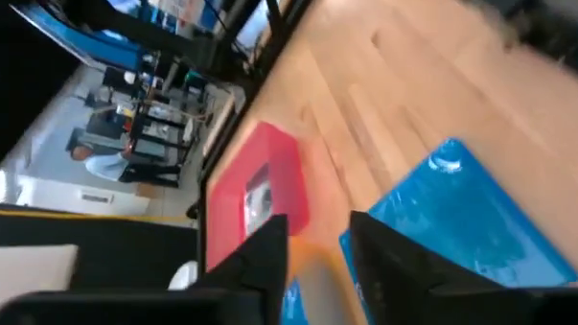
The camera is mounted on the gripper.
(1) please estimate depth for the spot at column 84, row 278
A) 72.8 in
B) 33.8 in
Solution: A) 72.8 in
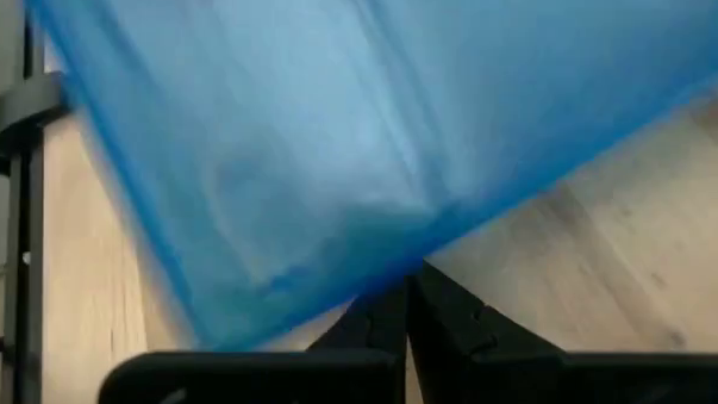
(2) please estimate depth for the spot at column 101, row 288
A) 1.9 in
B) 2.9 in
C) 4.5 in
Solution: C) 4.5 in
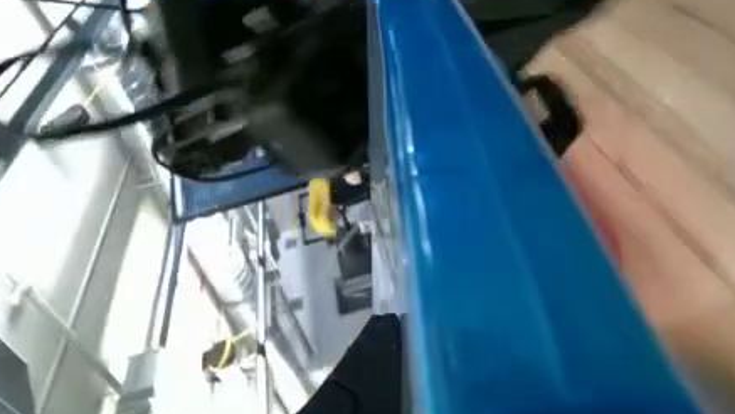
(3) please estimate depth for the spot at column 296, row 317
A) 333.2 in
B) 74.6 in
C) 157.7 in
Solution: C) 157.7 in
